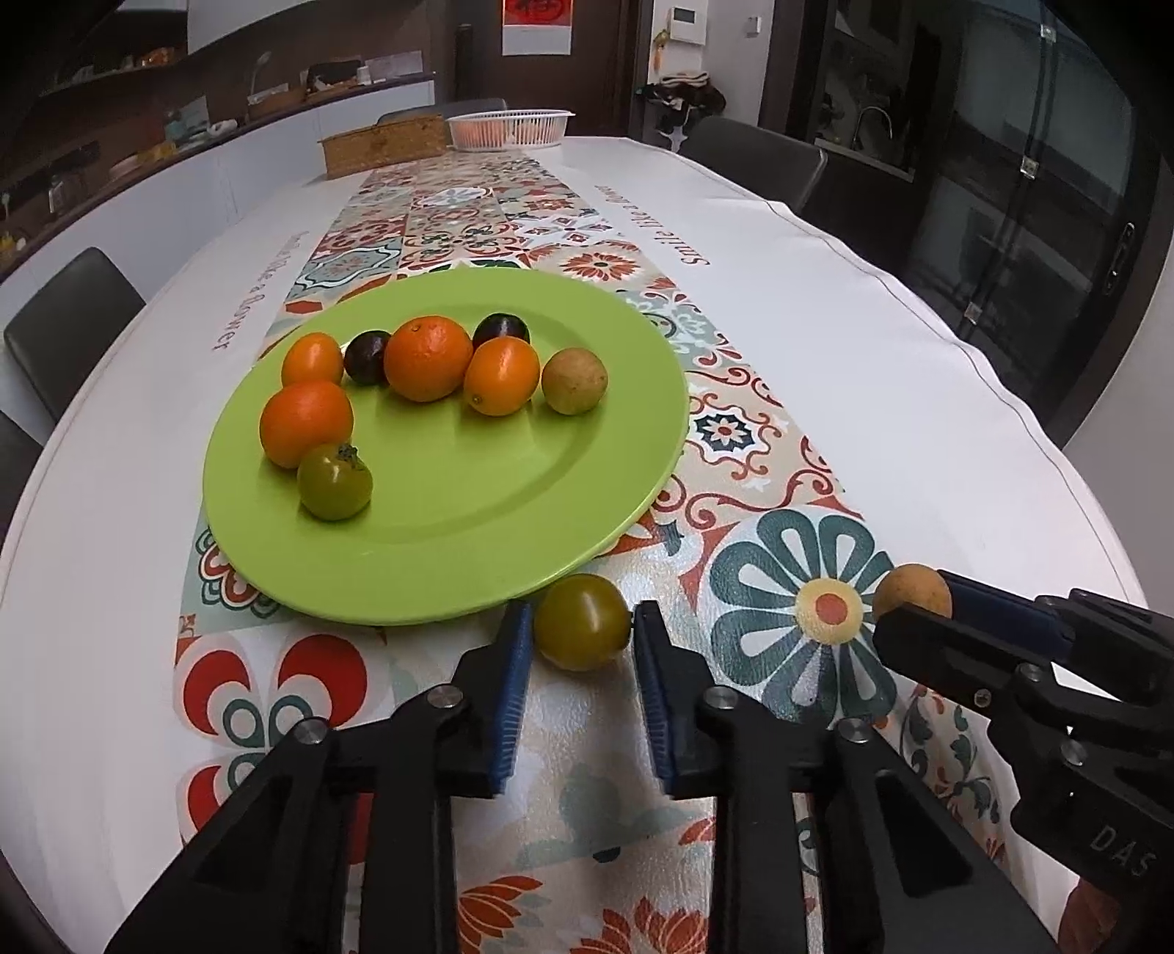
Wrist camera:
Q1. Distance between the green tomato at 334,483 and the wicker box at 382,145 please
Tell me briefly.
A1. Somewhere around 35.7 in.

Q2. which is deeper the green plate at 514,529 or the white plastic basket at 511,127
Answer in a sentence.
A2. That would be the white plastic basket.

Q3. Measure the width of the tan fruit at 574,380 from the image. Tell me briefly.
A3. 1.1 in

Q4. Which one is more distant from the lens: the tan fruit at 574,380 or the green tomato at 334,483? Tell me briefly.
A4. The tan fruit, I'd say.

